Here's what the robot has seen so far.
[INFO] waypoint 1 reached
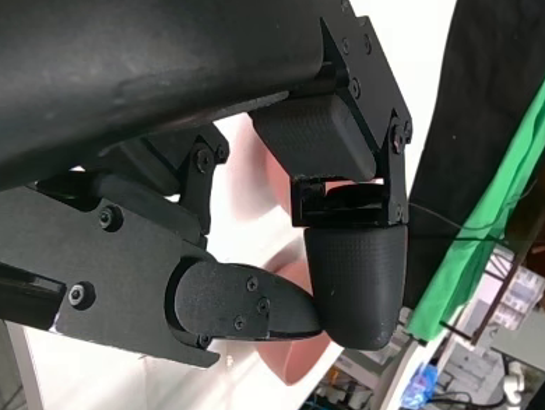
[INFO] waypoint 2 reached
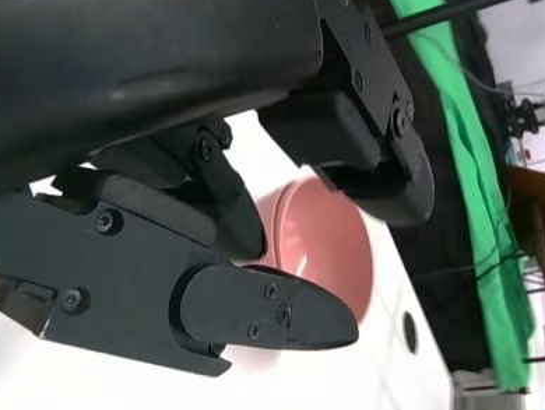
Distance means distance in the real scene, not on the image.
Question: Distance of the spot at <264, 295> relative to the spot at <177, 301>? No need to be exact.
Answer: approx. 2 cm

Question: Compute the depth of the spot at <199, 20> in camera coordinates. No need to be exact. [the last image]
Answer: approx. 7 cm

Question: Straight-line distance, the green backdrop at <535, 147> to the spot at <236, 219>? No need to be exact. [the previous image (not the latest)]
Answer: approx. 75 cm

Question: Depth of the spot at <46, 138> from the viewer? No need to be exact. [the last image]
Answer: approx. 7 cm

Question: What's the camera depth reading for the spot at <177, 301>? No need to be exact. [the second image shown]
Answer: approx. 10 cm

